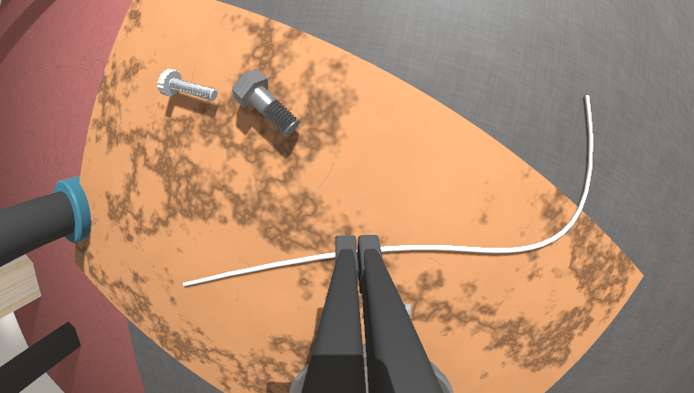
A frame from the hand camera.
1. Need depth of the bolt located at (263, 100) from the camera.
0.193 metres
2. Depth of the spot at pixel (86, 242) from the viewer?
0.287 metres
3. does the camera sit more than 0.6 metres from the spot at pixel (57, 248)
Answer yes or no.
Yes
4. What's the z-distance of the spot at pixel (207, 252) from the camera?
0.251 metres
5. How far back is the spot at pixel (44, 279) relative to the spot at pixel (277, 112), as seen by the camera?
1.189 metres
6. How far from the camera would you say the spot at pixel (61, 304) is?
1.389 metres
